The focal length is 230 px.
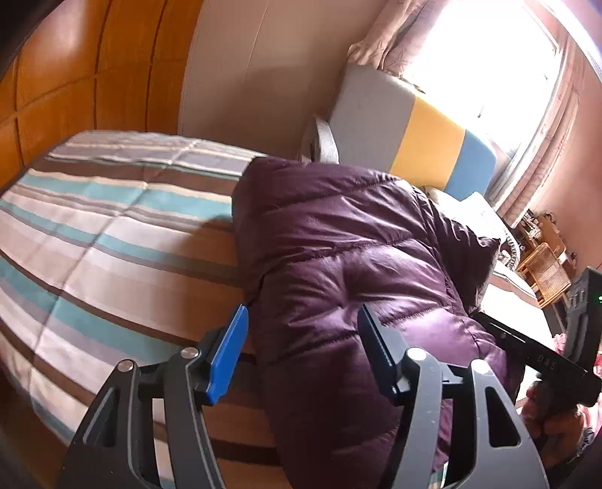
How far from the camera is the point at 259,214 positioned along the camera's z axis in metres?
0.189

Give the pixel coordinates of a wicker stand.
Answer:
(545, 270)

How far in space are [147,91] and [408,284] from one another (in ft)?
4.334

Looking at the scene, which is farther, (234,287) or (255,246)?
(234,287)

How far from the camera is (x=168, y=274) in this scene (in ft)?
0.694

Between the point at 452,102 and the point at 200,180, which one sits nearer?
the point at 200,180

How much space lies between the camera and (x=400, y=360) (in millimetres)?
71

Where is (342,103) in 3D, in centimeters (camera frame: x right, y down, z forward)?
(19.7, -67.6, 88.4)

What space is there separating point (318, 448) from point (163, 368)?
0.082m

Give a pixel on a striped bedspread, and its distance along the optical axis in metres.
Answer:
(112, 233), 0.219 metres

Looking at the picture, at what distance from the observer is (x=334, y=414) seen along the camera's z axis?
3.55 inches

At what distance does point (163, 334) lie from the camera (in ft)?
0.557

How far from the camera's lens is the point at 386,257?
0.156 meters

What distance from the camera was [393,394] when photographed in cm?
6.1

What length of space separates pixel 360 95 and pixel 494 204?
1340 millimetres

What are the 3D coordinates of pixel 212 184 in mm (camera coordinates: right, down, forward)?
(-134, -105, 329)

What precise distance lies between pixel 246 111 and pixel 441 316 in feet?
4.722

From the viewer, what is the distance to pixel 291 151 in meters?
1.351

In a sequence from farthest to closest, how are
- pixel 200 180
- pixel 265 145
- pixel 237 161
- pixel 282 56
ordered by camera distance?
pixel 265 145, pixel 282 56, pixel 237 161, pixel 200 180
